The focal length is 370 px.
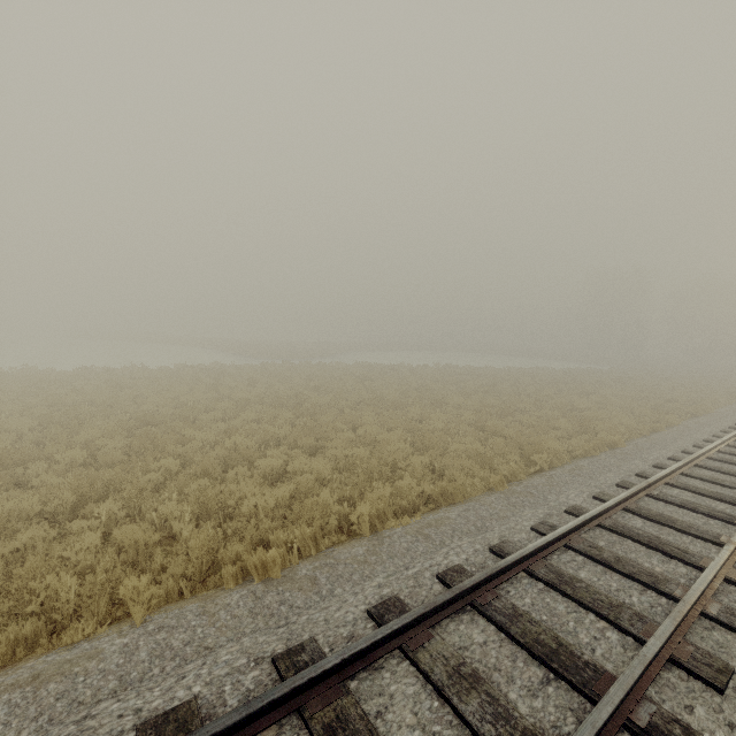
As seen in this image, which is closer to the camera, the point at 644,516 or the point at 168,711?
the point at 168,711

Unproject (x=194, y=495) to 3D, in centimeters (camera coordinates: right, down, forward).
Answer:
(-322, 236, 685)

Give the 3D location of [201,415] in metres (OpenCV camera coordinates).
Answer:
(-5.89, 1.69, 13.04)

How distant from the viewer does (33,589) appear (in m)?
4.65

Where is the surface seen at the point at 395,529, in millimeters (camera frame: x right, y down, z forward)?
(456, 2729, 6215)

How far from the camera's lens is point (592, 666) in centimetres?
348

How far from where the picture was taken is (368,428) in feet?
37.9

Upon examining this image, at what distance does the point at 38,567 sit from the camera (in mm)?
4777

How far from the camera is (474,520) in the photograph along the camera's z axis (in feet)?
21.2

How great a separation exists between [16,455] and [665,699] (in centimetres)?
1193

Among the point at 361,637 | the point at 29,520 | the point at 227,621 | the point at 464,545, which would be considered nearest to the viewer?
the point at 361,637

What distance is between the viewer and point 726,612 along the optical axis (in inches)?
167

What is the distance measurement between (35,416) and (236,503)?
9.86 m

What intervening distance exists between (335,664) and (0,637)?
12.3 ft

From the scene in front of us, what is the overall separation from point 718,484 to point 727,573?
4.30 meters

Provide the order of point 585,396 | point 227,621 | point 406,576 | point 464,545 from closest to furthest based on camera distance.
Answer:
1. point 227,621
2. point 406,576
3. point 464,545
4. point 585,396

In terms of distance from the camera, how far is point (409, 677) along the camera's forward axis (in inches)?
132

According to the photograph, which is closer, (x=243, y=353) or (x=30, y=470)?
(x=30, y=470)

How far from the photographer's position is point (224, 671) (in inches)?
131

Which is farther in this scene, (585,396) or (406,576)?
(585,396)

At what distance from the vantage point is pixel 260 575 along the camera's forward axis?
4855mm
